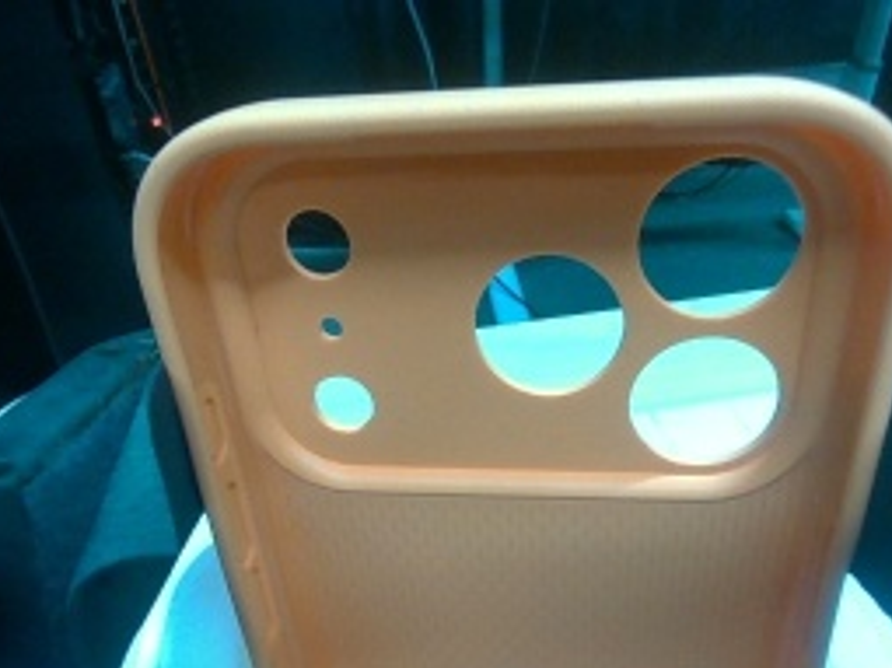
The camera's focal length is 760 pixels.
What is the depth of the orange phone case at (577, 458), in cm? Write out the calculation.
Physical span ≈ 7.6 cm
Edges: (194, 458), (876, 458)
Span in pixels = 876 − 194 = 682 px
Depth = focal length × physical span / span in pixels = 760 × 7.6 / 682 = 8.5 cm
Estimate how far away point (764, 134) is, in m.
0.070
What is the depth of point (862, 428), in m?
0.079
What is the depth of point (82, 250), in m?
1.236
